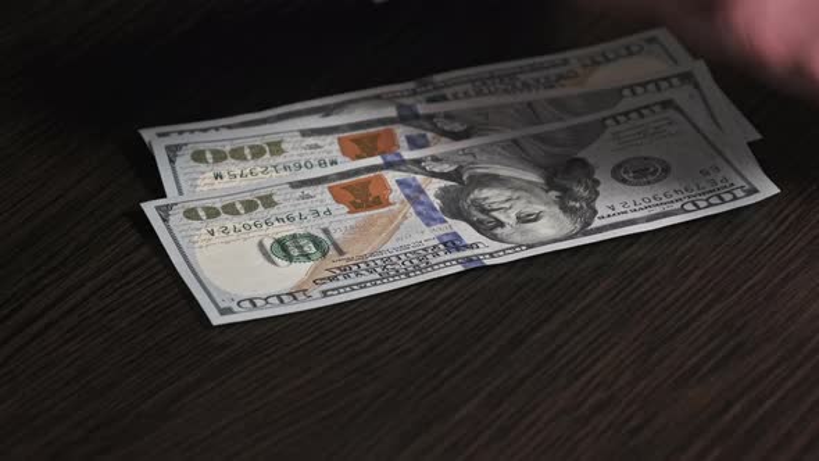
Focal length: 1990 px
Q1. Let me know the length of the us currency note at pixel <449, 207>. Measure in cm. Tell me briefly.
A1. The length of the us currency note at pixel <449, 207> is about 15.0 cm.

